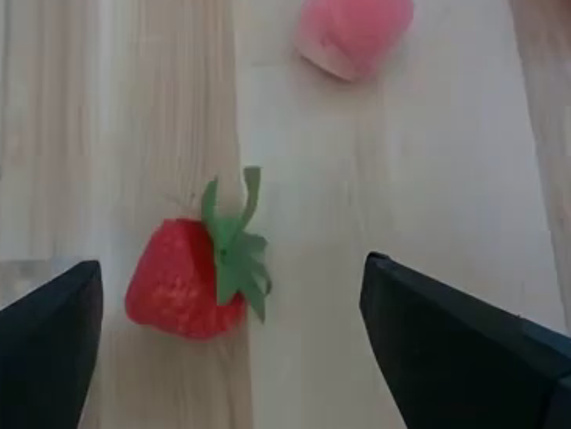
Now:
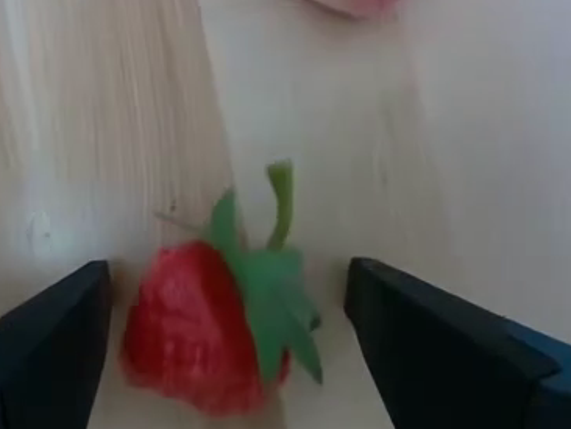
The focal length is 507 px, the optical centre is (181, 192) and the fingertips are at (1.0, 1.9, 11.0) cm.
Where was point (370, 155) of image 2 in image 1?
[342, 180]
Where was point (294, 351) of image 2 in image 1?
[248, 300]
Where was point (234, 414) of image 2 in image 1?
[203, 339]
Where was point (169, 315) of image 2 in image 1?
[161, 268]
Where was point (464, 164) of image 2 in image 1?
[410, 197]
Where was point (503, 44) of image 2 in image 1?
[452, 115]
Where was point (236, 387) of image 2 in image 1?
[201, 322]
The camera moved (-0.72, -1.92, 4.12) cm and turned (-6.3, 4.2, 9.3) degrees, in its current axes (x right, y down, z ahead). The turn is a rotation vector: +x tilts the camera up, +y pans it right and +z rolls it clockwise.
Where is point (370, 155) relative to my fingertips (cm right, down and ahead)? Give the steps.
Match in image 1: (342, 180)
Lens distortion: small
Without the rotation = (342, 180) rotated by (6.3, -4.2, -9.3) degrees = (295, 102)
Shift in x = 295 − 370 = -75 px
Pixels from centre = 295 − 181 = 114 px
Depth = (focal length × move right − pixels from centre × move ahead) / shift = (507 × (-0.72) − 114 × 4.12) / (-75) = (-365.04 − 469.68) / (-75) = -834.72 / (-75) = 11.1 cm
Right of the camera = (x − centre x) × depth / focal length = (370 − 181) × 11.1 / 507 = 4.1 cm
Down from the camera = (y − centre y) × depth / focal length = (155 − 192) × 11.1 / 507 = -0.8 cm
From the fingertips = (right, down, depth) − fingertips = (4.1, -0.8, 11.1) − (1.0, 1.9, 11.0) = (3.1, -2.7, 0.1) cm
Would the fingertips close on that exact spot? no
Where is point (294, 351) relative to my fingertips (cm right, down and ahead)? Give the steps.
Match in image 1: (248, 300)
Lens distortion: small
Without the rotation = (248, 300) rotated by (6.3, -4.2, -9.3) degrees = (222, 234)
Shift in y = 234 − 351 = -117 px
Pixels from centre = 234 − 192 = 42 px
Depth = (focal length × move down − pixels from centre × move ahead) / shift = (507 × (-1.92) − 42 × 4.12) / (-117) = (-973.44 − 173.04) / (-117) = -1146.48 / (-117) = 9.8 cm
Right of the camera = (x − centre x) × depth / focal length = (294 − 181) × 9.8 / 507 = 2.2 cm
Down from the camera = (y − centre y) × depth / focal length = (351 − 192) × 9.8 / 507 = 3.1 cm
From the fingertips = (right, down, depth) − fingertips = (2.2, 3.1, 9.8) − (1.0, 1.9, 11.0) = (1.2, 1.2, -1.2) cm
Would the fingertips close on that exact spot? yes
